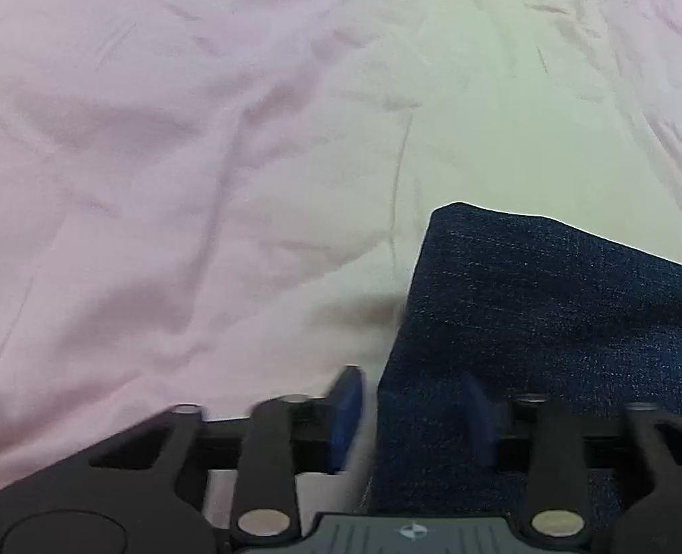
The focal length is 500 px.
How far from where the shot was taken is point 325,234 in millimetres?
254

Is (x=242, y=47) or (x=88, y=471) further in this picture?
(x=242, y=47)

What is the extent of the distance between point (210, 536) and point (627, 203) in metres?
0.323

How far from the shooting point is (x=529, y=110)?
1.099ft

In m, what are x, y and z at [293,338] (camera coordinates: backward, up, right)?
(-0.225, -0.028, -0.022)

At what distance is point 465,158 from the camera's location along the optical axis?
0.296 meters

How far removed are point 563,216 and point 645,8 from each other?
0.436 m

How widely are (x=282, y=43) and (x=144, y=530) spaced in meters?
0.317

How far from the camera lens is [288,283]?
0.238 m

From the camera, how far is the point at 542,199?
0.284 meters

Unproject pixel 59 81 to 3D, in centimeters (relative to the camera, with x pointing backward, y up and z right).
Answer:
(-23.2, 10.5, -16.1)

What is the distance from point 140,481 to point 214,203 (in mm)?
192

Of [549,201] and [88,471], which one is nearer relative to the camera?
[88,471]

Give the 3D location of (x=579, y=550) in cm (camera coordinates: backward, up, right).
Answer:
(-5.3, -3.6, 2.9)

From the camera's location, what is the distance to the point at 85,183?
0.740ft

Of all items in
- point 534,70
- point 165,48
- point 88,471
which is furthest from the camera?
point 534,70

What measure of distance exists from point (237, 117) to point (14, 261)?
14.6 centimetres

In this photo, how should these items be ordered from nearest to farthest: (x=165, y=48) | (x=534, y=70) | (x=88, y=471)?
1. (x=88, y=471)
2. (x=165, y=48)
3. (x=534, y=70)

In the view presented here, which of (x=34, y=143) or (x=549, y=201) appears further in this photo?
(x=549, y=201)

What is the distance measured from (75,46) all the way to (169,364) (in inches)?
7.60

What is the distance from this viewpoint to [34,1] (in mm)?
240

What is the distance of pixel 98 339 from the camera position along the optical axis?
0.204 meters

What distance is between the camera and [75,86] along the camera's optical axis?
23.6 centimetres
